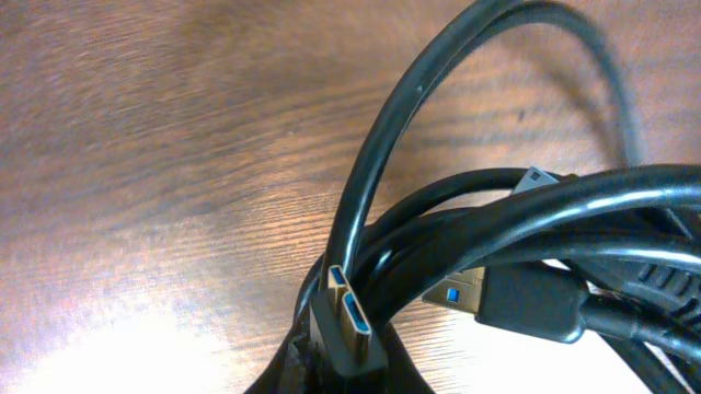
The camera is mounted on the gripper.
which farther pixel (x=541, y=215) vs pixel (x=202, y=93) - pixel (x=202, y=93)
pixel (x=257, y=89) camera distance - 142 mm
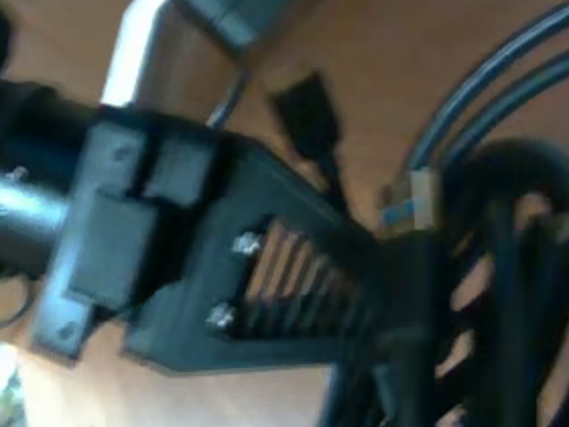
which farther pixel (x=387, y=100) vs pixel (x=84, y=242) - pixel (x=387, y=100)
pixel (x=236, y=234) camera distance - 173 mm
